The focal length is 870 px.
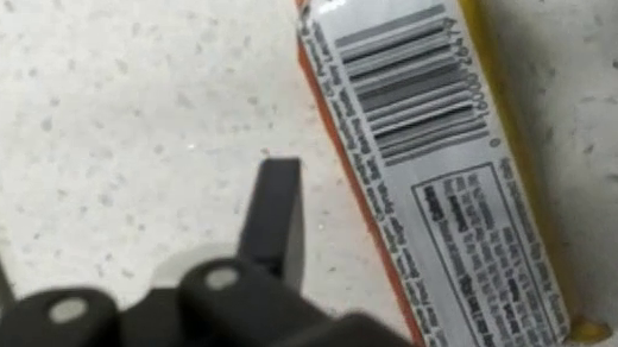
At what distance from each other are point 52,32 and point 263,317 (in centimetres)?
14.0

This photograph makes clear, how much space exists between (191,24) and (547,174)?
9.6 centimetres

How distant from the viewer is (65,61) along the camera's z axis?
0.738 ft

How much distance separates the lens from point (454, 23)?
0.177 meters

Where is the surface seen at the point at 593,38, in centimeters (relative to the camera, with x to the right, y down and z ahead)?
(6.7, -3.2, 19.8)

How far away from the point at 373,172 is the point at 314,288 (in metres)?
0.058

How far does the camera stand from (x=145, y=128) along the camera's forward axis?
0.230 metres

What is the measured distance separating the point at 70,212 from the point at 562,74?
0.451 ft

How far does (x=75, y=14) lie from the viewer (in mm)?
219

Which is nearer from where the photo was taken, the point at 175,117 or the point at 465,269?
the point at 465,269

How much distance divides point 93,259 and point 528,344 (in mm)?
122

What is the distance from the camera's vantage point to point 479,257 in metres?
0.200

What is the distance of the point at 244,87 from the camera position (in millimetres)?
220

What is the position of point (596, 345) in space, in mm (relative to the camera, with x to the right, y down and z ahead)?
(78, 47, 236)

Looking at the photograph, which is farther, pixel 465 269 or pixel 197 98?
pixel 197 98

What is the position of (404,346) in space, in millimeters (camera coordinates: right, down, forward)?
(10, 18, 93)

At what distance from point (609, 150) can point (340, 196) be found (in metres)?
0.069

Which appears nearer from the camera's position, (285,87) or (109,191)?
(285,87)

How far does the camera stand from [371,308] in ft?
0.798

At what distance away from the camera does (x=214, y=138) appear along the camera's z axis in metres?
0.228

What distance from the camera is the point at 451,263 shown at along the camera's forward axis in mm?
202
